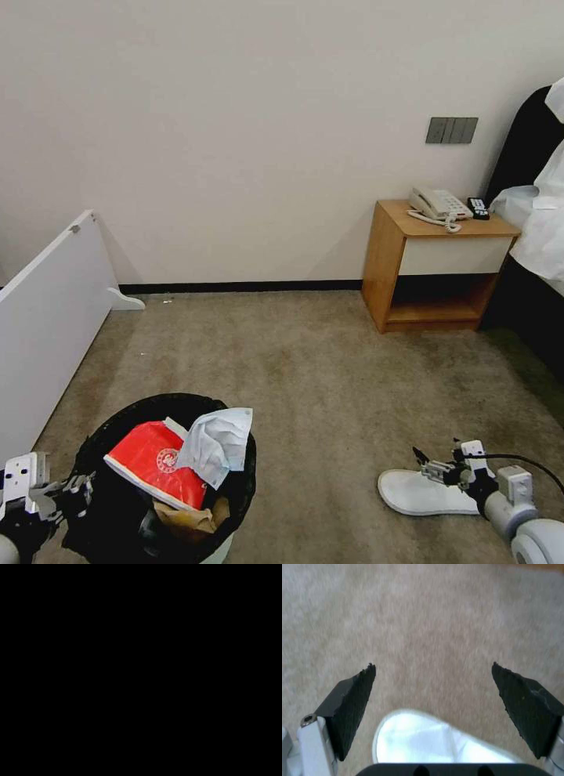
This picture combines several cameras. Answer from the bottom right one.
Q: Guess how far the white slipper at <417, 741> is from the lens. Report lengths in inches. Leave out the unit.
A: 9.9
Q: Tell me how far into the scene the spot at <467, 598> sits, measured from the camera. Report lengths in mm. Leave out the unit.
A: 486
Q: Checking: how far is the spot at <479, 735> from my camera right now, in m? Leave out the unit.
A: 0.293
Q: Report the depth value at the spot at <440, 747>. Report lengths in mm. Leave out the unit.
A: 249
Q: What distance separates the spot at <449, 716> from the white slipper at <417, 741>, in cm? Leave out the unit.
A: 9.0
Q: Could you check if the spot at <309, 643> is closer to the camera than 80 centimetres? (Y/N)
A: Y
